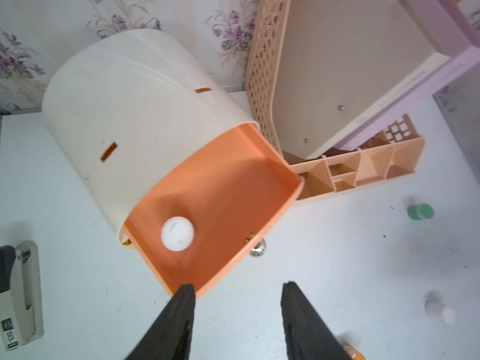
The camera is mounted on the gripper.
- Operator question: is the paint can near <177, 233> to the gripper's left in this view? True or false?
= true
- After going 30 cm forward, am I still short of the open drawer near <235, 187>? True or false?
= false
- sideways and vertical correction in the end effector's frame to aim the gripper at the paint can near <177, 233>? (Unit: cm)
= left 6.5 / down 5.4
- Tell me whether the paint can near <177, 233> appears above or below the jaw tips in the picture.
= above
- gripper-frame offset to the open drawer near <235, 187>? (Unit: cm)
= left 0.6 / down 4.2 / forward 16.7
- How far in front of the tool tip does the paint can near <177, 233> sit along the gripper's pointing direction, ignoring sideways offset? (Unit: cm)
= 9.9
